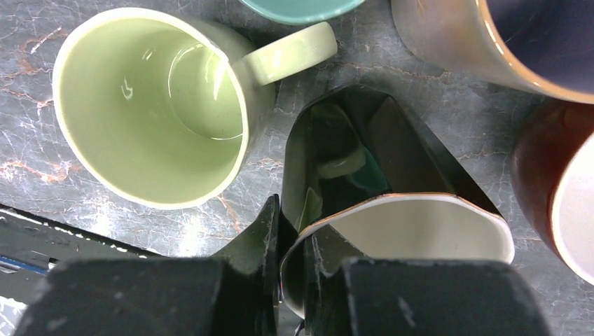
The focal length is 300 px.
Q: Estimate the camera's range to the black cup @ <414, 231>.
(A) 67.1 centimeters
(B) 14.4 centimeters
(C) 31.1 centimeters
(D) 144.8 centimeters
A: (B)
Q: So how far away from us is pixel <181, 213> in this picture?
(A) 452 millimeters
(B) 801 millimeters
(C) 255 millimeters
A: (C)
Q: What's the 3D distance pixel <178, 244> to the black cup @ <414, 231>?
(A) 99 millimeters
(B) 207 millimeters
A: (B)
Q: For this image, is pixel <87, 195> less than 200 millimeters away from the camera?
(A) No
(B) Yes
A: (A)
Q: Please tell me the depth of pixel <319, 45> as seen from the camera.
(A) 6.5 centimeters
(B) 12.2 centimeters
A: (B)
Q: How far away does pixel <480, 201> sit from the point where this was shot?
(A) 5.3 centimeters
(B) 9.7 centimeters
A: (B)
